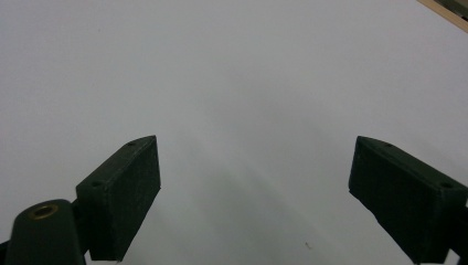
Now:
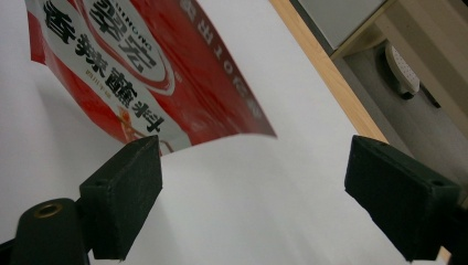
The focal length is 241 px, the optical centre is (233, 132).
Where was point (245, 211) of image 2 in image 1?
[325, 121]
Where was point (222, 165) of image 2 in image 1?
[266, 68]
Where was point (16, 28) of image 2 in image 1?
out of view
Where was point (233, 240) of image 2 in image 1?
[324, 164]
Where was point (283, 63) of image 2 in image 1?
out of view
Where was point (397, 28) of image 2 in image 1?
out of view
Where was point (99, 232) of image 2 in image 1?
on the gripper
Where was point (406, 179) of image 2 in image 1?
on the gripper
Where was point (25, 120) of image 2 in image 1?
out of view
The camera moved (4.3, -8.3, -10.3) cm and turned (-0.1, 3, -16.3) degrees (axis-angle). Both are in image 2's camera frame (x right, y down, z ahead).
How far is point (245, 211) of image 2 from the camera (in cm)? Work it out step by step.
In image 1: (325, 121)
Lens distortion: small
Without the rotation = (325, 121) rotated by (0.1, -3, 16.3) degrees = (310, 145)
Disparity in y = 145 - 211 = -66 px
Pixels from centre = 145 - 132 = 13 px
Depth = (focal length · move down - pixels from centre · move ahead) / disparity = (241 · (-8.3) - 13 · (-10.3)) / (-66) = (-2000.3 - (-133.9)) / (-66) = -1866.4 / (-66) = 28.3 cm
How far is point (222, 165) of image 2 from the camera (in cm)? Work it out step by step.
In image 1: (266, 68)
Lens distortion: small
Without the rotation = (266, 68) rotated by (0.1, -3, 16.3) degrees = (270, 78)
Disparity in y = 78 - 165 = -87 px
Pixels from centre = 78 - 132 = -54 px
Depth = (focal length · move down - pixels from centre · move ahead) / disparity = (241 · (-8.3) - (-54) · (-10.3)) / (-87) = (-2000.3 - 556.2) / (-87) = -2556.5 / (-87) = 29.4 cm
